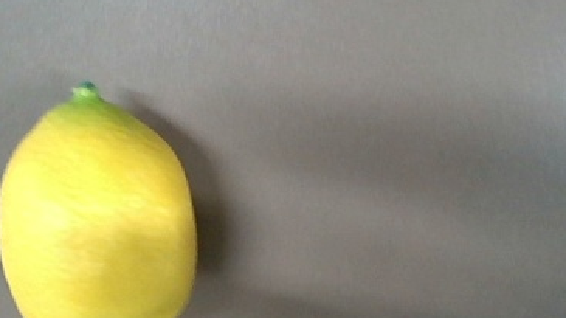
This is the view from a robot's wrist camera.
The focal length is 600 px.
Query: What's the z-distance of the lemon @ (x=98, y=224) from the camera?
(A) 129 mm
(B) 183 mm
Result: (B) 183 mm
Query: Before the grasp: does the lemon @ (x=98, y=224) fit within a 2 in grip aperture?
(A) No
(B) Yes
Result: (A) No
